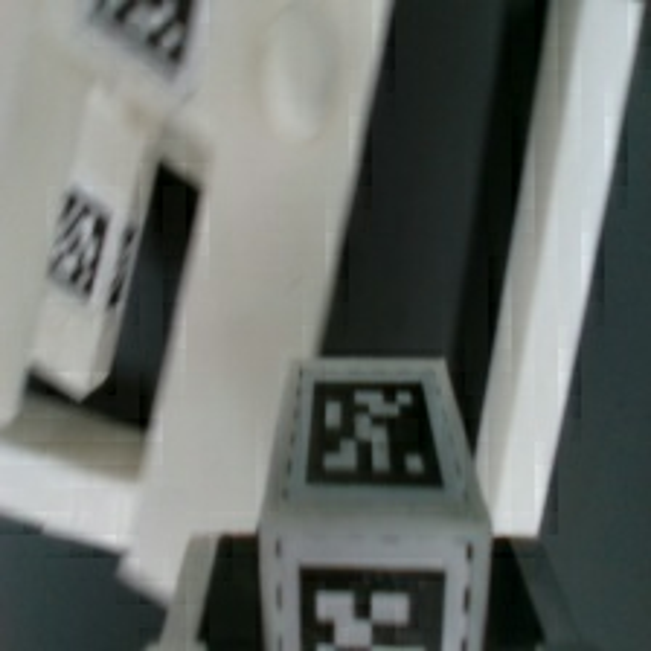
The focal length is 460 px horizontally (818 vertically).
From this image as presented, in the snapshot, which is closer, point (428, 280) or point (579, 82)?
point (579, 82)

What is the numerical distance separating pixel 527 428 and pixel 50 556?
0.25 meters

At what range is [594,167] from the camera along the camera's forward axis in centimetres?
17.7

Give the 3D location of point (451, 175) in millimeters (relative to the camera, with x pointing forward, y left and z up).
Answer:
(207, -55, 37)

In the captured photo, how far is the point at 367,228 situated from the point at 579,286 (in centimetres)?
8.9

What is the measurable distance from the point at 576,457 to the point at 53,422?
0.25 m

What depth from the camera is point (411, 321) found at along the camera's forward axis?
22.1cm

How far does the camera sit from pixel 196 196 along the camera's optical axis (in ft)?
0.69

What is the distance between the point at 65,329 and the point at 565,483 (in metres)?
0.23

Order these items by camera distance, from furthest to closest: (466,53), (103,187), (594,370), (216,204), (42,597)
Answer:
(42,597), (594,370), (466,53), (103,187), (216,204)

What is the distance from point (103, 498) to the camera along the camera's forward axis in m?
0.21

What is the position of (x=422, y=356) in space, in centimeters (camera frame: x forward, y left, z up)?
(22.4, -4.5, -1.0)

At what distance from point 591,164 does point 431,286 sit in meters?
0.07

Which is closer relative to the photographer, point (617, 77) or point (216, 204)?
point (216, 204)

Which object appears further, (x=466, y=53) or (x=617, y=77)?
(x=466, y=53)

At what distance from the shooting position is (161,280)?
22.0 centimetres

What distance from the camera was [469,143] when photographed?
0.670ft

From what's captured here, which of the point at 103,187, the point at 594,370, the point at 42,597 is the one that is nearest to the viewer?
the point at 103,187

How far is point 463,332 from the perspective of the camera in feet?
0.72

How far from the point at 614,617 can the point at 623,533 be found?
3.0 centimetres

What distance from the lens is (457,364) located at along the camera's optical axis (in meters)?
0.22

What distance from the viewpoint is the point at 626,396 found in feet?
0.74

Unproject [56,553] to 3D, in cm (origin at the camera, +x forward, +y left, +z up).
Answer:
(25.3, 15.0, -7.2)
